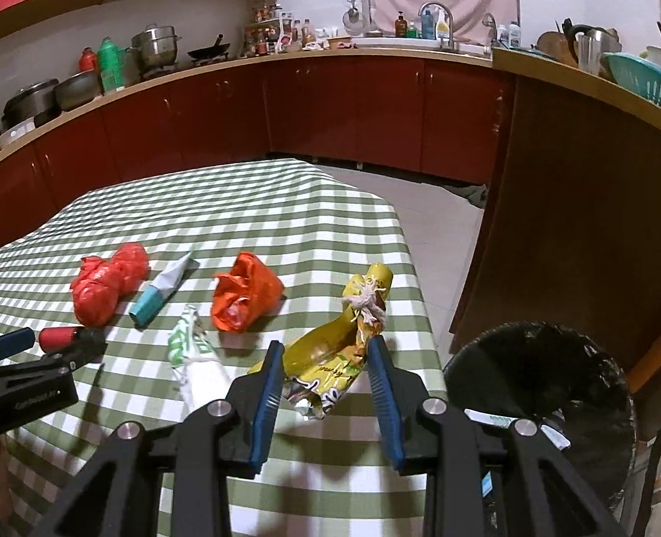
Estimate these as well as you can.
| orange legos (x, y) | Orange legos not visible. |
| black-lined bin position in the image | (574, 361) |
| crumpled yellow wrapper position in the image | (337, 356) |
